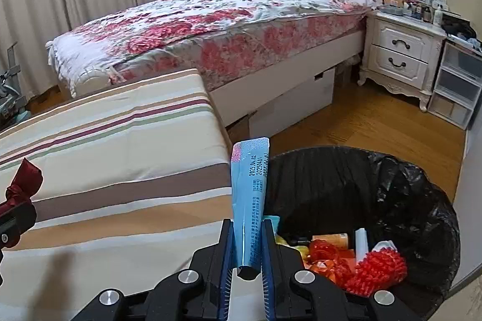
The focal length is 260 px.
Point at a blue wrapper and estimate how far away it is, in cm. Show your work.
Pixel: (250, 197)
Endpoints: (232, 206), (263, 209)
Size in pixels = sqrt((263 - 232)^2 + (209 - 206)^2) = 31 px
Real size: about 1.6 cm
Depth = focal length * real size / size in pixels = 260 * 1.6 / 31 = 13.4 cm
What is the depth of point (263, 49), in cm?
88.3
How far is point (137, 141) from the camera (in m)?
0.261
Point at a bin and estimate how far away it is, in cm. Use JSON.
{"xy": [419, 187], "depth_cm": 26.8}
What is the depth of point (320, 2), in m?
1.056
